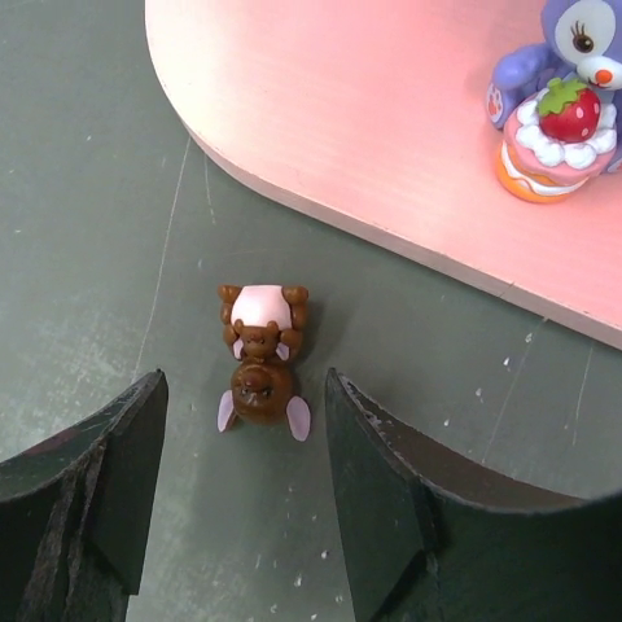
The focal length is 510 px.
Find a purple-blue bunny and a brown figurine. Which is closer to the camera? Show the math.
Purple-blue bunny: pixel (614, 44), depth ≈ 10.8 cm
Brown figurine: pixel (263, 316), depth ≈ 15.5 cm
Comparison: 10.8 < 15.5
Closer: purple-blue bunny
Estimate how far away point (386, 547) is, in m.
0.081
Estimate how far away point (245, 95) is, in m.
0.172
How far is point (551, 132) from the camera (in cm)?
12.4
